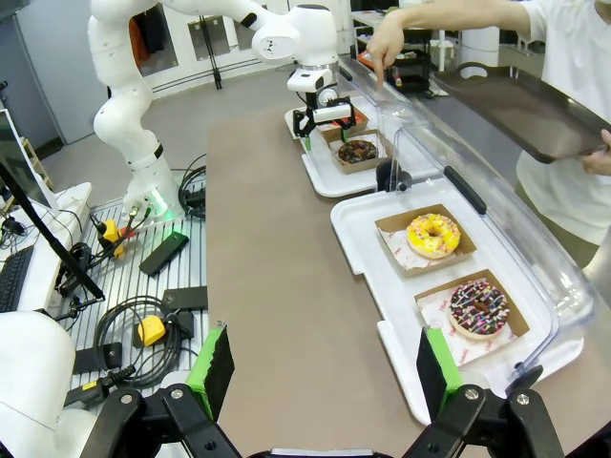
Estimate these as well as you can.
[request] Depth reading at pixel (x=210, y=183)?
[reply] 33.4 in.
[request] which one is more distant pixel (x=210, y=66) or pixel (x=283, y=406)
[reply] Pixel (x=210, y=66).
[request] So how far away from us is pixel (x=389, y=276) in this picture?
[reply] 22.3 in.
